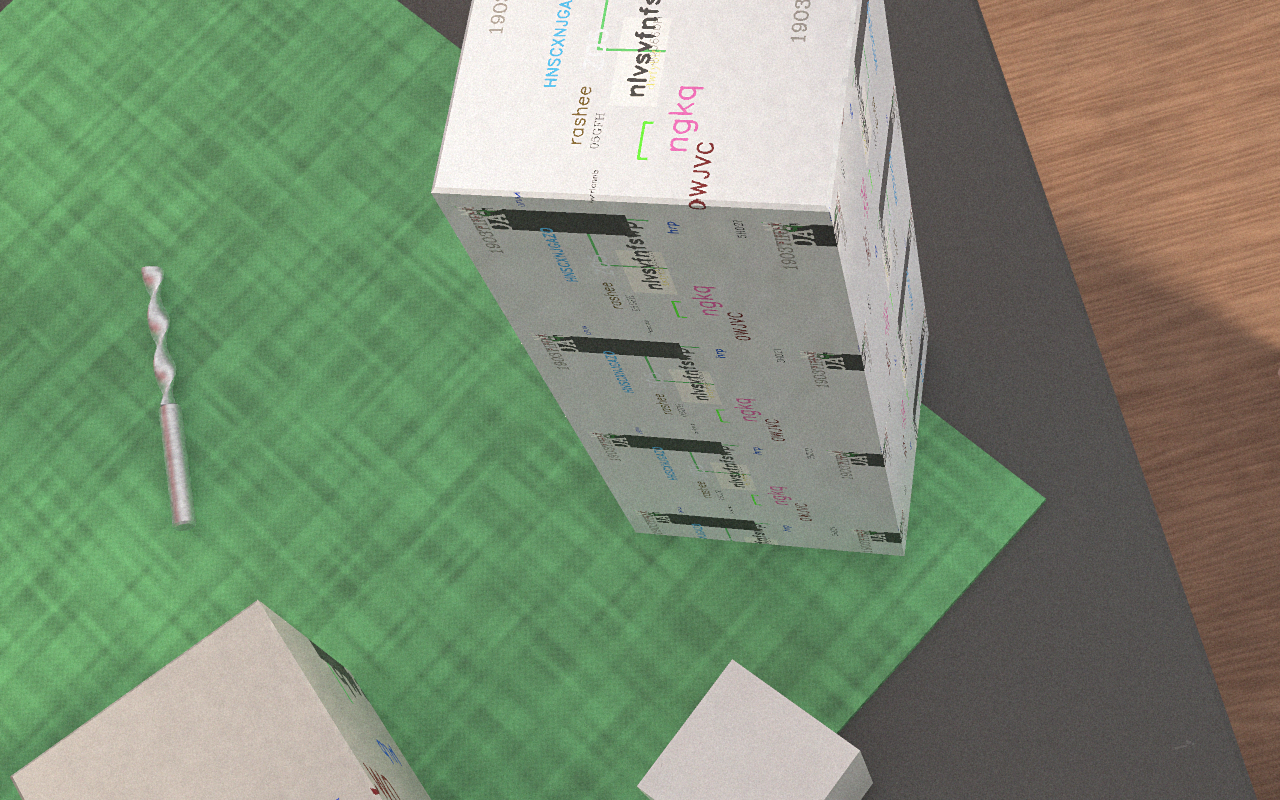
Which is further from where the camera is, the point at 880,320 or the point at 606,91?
the point at 880,320

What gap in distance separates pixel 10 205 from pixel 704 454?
0.875 ft

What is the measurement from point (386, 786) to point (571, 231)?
0.537 feet

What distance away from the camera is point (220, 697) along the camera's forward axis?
455 millimetres

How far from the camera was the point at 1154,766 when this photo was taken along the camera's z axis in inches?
18.86

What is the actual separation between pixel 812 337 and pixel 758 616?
14.3cm

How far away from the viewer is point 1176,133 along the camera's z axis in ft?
4.619

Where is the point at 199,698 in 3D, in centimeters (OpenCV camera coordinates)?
(-10.3, 7.0, 45.6)

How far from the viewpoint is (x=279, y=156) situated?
0.594 m

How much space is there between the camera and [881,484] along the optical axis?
0.459 meters

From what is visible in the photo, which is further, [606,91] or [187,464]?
[187,464]

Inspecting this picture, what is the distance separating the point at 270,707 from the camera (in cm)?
45.2

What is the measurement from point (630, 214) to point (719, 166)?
18 millimetres

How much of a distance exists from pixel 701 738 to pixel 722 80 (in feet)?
0.587

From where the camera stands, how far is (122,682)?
0.538m

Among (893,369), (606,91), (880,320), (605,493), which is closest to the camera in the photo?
(606,91)

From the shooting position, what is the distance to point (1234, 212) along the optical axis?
137.6cm

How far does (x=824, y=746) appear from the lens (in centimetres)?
45.6

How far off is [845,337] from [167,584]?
246mm

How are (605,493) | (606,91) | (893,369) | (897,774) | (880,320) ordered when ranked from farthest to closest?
(605,493)
(897,774)
(893,369)
(880,320)
(606,91)

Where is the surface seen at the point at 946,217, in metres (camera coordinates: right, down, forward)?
(0.085, -0.051, 0.546)

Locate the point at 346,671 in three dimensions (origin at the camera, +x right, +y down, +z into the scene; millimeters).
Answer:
(-78, 72, 519)

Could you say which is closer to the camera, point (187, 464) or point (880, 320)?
point (880, 320)
